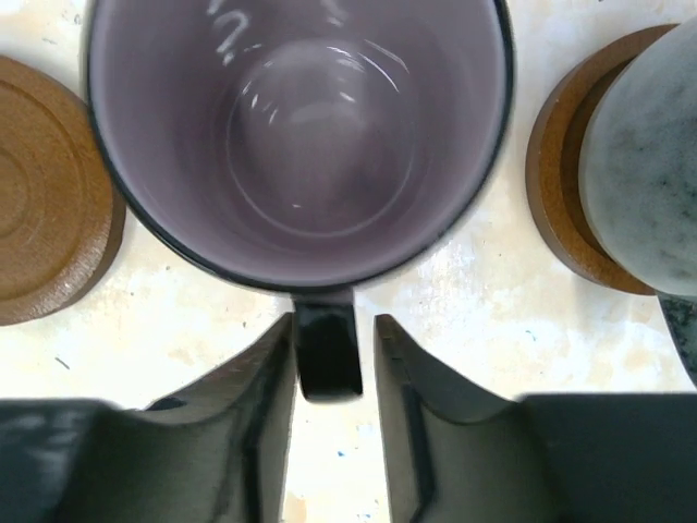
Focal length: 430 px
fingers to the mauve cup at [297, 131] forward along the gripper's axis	6.9 centimetres
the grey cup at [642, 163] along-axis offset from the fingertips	1.9 centimetres
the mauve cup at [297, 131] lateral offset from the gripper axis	1.6 centimetres to the left
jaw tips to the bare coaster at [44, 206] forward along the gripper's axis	4.8 centimetres
